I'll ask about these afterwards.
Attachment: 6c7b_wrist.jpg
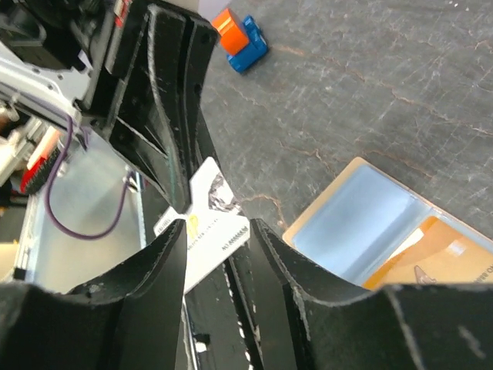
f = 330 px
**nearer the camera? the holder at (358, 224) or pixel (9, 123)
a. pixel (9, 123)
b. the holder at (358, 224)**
b

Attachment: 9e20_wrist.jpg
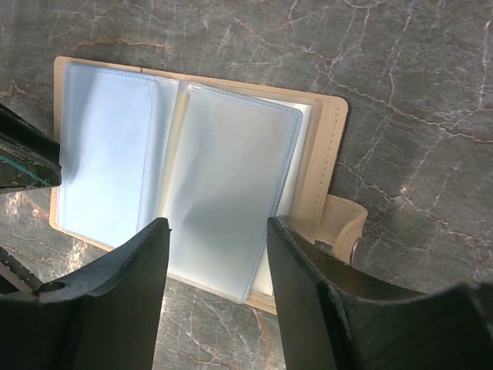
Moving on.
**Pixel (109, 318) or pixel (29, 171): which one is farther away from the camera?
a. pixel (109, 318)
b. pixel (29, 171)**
b

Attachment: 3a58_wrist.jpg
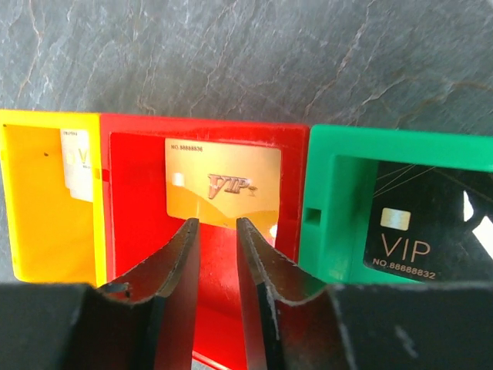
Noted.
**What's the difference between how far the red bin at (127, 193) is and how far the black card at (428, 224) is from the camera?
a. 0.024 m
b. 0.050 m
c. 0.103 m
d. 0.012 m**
b

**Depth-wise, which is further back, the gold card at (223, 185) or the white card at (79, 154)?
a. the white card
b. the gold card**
a

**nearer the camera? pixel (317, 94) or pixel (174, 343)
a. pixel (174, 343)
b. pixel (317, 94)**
a

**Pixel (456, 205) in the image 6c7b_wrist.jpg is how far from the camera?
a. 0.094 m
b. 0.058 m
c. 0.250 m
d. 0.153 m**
c

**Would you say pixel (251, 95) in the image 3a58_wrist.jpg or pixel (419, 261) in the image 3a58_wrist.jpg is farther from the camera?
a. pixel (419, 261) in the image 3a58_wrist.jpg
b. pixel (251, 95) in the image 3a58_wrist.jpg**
b

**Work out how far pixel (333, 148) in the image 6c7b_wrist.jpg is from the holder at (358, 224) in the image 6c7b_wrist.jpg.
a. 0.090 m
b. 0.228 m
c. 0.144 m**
a

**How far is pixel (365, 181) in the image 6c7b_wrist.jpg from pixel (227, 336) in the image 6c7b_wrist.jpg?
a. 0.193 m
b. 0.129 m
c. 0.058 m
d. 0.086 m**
a

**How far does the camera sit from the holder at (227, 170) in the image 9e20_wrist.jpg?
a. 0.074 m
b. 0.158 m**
b

